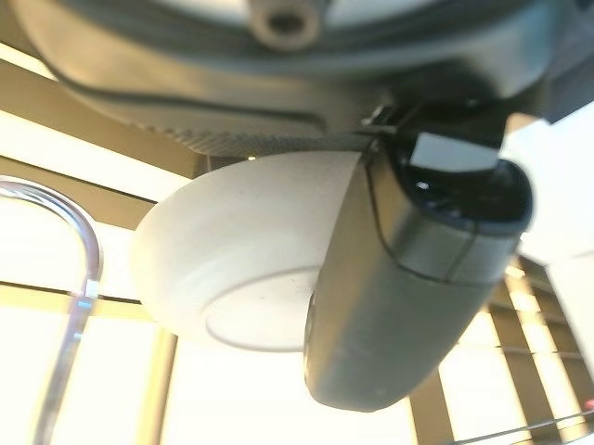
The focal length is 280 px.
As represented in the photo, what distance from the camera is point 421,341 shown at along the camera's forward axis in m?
0.073

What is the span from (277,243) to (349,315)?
0.103 feet

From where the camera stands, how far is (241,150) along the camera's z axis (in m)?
0.079

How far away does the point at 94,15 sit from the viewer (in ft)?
0.121

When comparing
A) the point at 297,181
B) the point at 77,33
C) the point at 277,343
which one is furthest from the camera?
the point at 277,343

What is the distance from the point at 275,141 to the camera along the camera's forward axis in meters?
0.073

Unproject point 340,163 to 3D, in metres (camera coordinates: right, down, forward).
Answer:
(0.008, -0.019, 0.074)

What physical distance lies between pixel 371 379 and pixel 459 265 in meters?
0.051

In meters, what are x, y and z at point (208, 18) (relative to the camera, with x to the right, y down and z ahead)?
(-0.016, -0.035, 0.045)

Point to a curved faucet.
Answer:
[92,252]

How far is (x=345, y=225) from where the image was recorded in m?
0.073

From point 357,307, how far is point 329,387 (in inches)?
1.68

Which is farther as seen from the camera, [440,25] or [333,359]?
[333,359]

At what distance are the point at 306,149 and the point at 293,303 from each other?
0.209 ft

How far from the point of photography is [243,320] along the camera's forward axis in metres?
0.125

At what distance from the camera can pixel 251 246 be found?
91 millimetres

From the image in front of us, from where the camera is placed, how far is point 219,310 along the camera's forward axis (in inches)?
4.46

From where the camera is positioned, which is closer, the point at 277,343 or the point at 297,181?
the point at 297,181
